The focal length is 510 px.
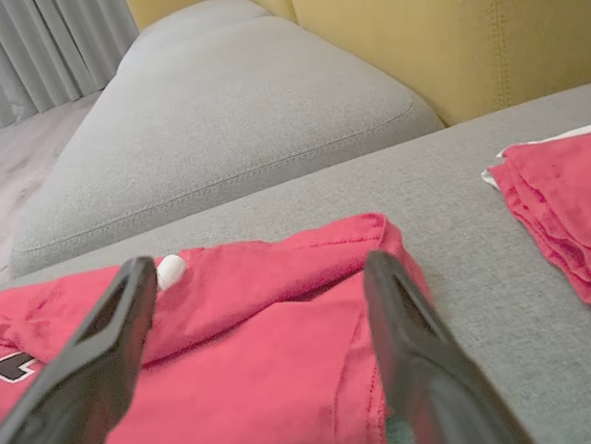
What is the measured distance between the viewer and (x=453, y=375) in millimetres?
76

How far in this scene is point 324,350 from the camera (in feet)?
0.68

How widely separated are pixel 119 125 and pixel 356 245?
0.65 meters

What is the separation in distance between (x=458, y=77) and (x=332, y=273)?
0.42 meters

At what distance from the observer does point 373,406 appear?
17.3cm

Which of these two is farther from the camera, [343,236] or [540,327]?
[343,236]

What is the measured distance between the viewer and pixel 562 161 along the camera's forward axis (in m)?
0.30

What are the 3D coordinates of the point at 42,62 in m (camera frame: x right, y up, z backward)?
(-1.703, 1.071, -3.336)

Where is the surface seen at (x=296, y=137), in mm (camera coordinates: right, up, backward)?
(1, 98, -601)

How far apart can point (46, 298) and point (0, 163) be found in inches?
104.03

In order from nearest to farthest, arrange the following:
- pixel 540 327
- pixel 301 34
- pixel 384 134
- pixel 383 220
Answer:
pixel 540 327, pixel 383 220, pixel 384 134, pixel 301 34

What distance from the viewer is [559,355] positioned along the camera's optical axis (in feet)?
0.67

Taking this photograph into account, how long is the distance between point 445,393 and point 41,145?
2872 mm

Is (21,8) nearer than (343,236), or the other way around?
(343,236)

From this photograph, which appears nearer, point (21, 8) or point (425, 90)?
point (425, 90)

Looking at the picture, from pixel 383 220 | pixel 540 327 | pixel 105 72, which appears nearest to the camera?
pixel 540 327

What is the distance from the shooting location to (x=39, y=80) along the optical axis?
337.5 centimetres

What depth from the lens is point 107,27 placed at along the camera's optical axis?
10.965 ft

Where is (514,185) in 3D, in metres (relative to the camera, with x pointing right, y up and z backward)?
(0.121, 0.020, -0.296)

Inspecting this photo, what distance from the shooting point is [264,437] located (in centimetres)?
17.7

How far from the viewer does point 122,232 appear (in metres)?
0.58

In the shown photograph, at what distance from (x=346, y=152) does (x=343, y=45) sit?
0.52 meters

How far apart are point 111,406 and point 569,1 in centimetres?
57.0
